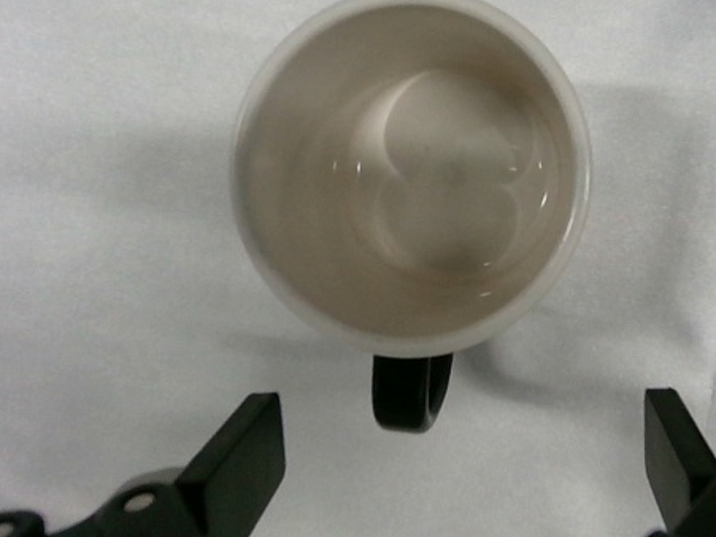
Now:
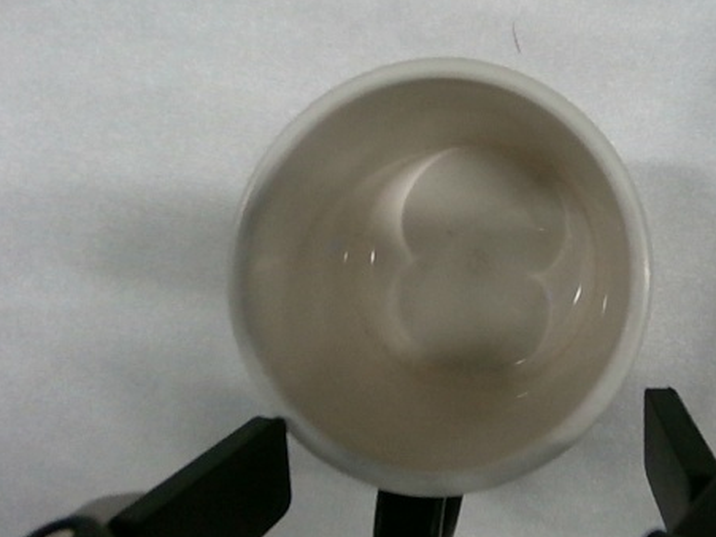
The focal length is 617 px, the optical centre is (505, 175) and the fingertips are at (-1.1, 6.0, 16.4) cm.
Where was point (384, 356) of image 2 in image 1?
[373, 257]
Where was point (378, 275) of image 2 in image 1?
[365, 187]
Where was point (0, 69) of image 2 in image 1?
out of view
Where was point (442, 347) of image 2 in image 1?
[422, 250]
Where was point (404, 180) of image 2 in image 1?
[385, 100]
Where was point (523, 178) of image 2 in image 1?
[494, 99]
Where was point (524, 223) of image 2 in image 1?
[495, 140]
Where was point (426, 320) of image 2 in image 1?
[409, 226]
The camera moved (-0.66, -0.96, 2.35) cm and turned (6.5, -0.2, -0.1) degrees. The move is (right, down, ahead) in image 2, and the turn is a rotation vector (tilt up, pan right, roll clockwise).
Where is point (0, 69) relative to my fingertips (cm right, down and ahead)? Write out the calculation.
Match in image 1: out of view, so can't triangulate
Depth by eye ≈ 24.1 cm
Right of the camera ≈ -20.0 cm
Down from the camera ≈ -4.2 cm
From the fingertips = (right, down, depth) - fingertips = (-20.0, -4.2, 24.1) - (-1.1, 6.0, 16.4) = (-18.9, -10.2, 7.7) cm
If I closed now, would that point be between the fingertips? no
